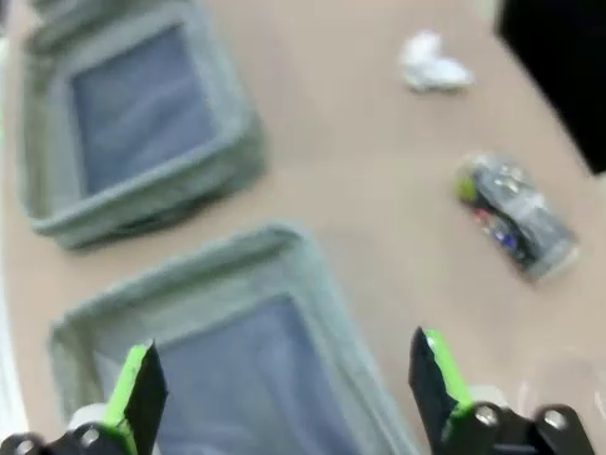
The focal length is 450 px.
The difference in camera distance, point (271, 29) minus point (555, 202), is 110 millimetres.
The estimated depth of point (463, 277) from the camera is 372 millimetres.
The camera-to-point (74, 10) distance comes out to 453 millimetres.
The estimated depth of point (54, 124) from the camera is 474 millimetres.
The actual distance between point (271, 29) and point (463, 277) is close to 342 millimetres.
